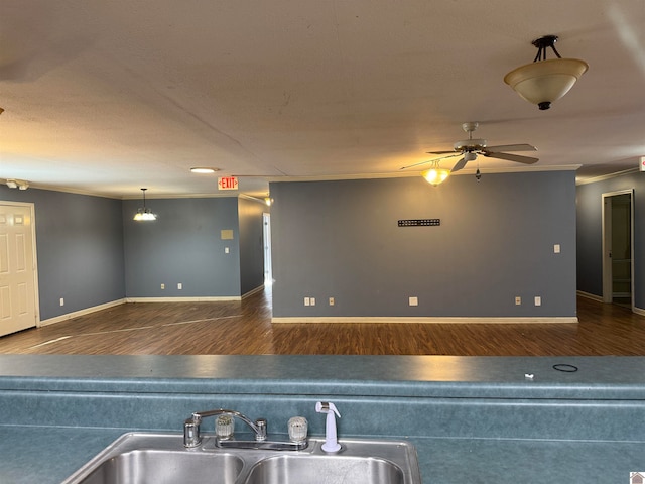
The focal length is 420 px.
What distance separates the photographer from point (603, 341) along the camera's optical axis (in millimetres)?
5309

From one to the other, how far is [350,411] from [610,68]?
2.36 m

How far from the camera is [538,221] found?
21.1 feet

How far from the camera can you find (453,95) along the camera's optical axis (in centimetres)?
274

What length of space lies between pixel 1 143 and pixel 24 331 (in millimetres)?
4100

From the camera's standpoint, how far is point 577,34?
1936mm

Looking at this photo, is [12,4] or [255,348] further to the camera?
[255,348]

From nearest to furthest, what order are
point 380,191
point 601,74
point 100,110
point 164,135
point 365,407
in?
point 365,407 < point 601,74 < point 100,110 < point 164,135 < point 380,191

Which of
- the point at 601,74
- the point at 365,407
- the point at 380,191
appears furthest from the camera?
the point at 380,191

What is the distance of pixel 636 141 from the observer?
448 cm

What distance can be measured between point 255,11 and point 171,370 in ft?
4.55

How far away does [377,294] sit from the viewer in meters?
6.76

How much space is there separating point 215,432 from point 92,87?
83.5 inches

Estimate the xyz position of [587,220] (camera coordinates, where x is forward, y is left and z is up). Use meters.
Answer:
(8.42, -5.26, 0.43)

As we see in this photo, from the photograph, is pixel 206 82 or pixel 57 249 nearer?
pixel 206 82

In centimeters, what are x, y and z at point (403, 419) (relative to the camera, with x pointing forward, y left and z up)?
(128, -25, -54)

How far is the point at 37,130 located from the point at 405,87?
291cm

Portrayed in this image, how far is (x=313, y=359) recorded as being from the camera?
1.54 m

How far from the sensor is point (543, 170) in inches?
251

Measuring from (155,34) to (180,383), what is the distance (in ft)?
4.79

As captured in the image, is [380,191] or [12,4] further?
[380,191]

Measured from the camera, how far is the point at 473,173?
6.50 m

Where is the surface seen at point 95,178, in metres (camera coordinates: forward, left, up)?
(6.39, 3.43, 0.95)
